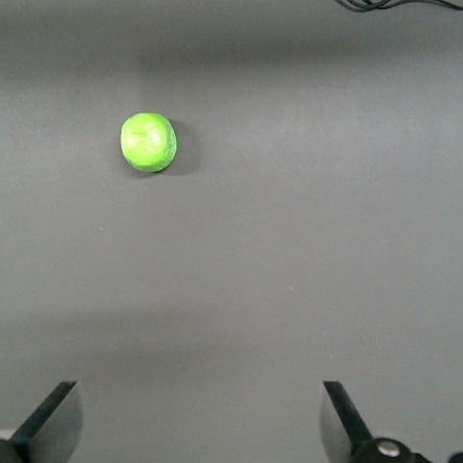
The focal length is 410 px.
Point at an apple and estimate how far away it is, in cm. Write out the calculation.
Pixel: (149, 142)
Endpoints: (148, 112), (148, 172)
Size in pixels = 172 - 112 = 60 px
Physical size ≈ 7.4 cm
Distance = focal length × physical size / size in pixels = 410 × 7.4 / 60 = 50.6 cm
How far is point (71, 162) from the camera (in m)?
0.580
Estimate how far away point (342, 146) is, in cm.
56.5
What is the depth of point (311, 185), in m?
0.575
